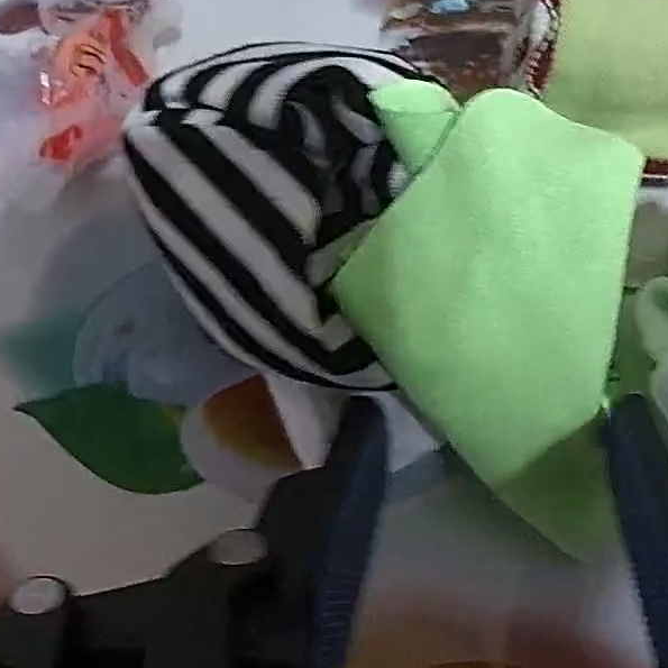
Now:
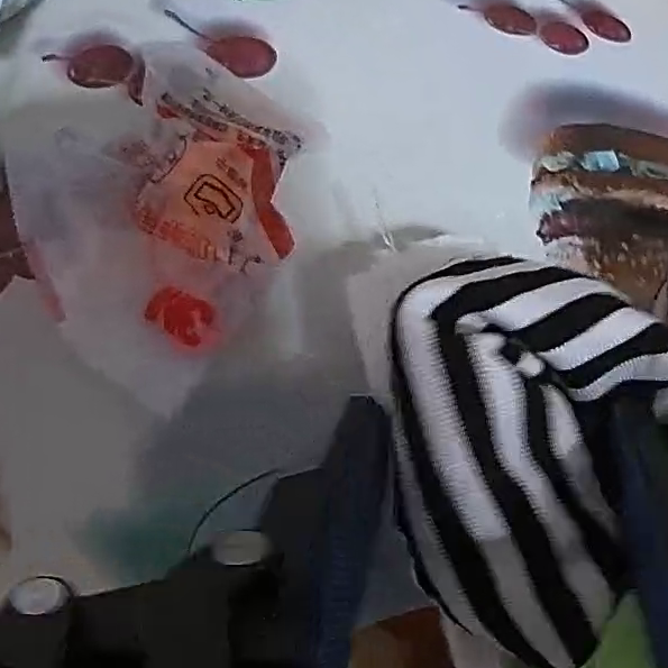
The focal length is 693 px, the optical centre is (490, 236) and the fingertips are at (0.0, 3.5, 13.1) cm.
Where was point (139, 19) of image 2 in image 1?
out of view
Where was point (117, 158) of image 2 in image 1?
[25, 59]
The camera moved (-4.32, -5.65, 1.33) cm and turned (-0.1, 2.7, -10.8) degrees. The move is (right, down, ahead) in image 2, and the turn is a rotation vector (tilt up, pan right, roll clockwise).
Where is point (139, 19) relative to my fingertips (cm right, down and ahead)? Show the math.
Same point in image 1: out of view, so can't triangulate
Estimated depth: about 18.2 cm
Right of the camera: about -10.6 cm
Down from the camera: about -6.5 cm
Offset = (right, down, depth) - fingertips = (-10.6, -6.5, 18.2) - (0.0, 3.5, 13.1) = (-10.6, -10.0, 5.1) cm
Would the fingertips close on that exact spot? no
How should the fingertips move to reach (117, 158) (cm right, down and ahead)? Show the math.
Same point in image 1: (25, 59)
Lens distortion: too large to triangulate
Estimated depth: about 13.7 cm
Right of the camera: about -8.3 cm
Down from the camera: about -1.7 cm
Offset = (right, down, depth) - fingertips = (-8.3, -1.7, 13.7) - (0.0, 3.5, 13.1) = (-8.3, -5.2, 0.6) cm
Would the fingertips close on that exact spot? no
